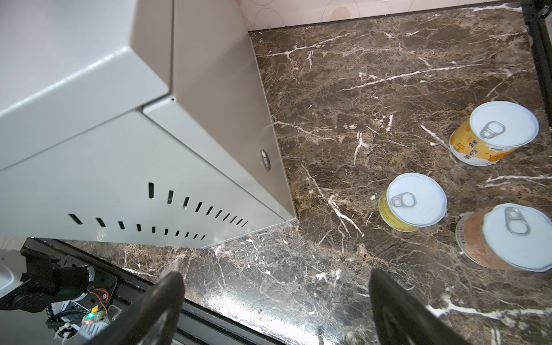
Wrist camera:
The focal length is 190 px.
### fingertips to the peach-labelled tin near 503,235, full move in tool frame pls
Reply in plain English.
Shift 288 mm right, 89 mm down and 117 mm forward.

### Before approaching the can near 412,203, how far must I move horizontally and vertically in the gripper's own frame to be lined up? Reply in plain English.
The in-plane displacement from the gripper axis to the can near 412,203 amounts to 204 mm right and 79 mm down.

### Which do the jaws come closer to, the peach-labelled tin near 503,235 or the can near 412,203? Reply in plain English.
It would be the can.

